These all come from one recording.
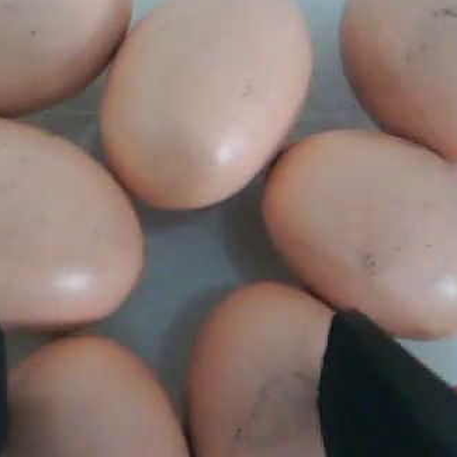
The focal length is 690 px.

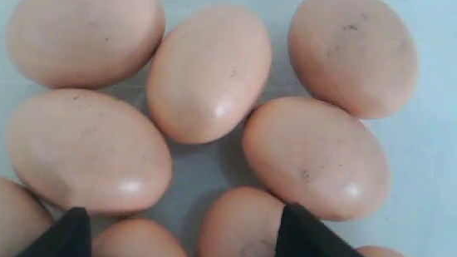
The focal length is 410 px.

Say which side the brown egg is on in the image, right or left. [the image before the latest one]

right

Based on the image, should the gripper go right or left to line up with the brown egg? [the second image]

right

